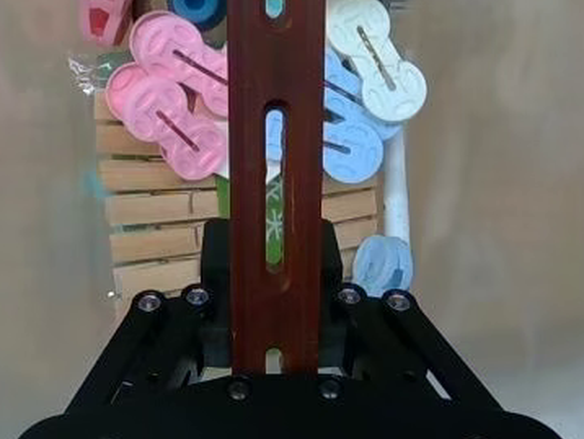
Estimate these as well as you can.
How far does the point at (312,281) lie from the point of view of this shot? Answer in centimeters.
Approximately 14.4 centimeters

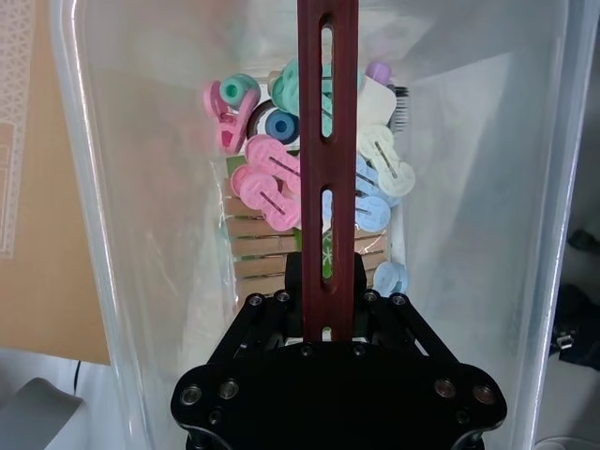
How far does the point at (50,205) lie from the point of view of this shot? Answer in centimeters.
Approximately 45.9 centimeters

